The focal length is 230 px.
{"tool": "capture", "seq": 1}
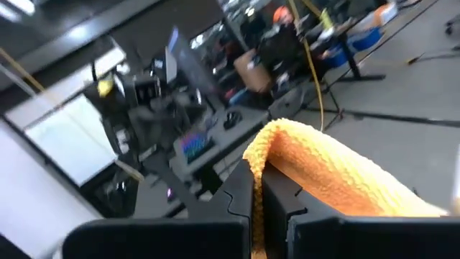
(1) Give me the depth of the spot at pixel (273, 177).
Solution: 0.08m
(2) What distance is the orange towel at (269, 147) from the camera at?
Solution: 0.10m
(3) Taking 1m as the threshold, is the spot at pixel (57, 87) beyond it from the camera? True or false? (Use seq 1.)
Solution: True
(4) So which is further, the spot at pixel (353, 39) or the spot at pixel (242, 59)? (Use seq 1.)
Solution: The spot at pixel (353, 39)
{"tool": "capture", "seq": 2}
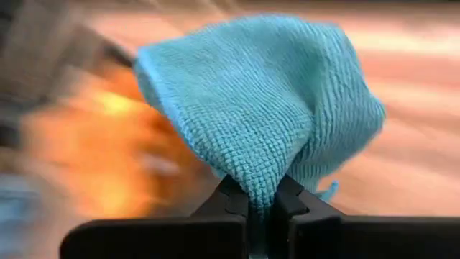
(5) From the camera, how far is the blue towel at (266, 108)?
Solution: 0.10m
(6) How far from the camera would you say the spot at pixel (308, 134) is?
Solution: 0.10m
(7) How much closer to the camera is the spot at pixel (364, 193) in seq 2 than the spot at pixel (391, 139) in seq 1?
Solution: 1.78m
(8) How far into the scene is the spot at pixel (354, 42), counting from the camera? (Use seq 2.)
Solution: 0.26m
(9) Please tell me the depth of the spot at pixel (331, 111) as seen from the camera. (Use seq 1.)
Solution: 2.98m
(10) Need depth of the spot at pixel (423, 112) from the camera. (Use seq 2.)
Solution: 0.21m
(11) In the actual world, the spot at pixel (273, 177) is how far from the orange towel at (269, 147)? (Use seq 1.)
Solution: 0.02m
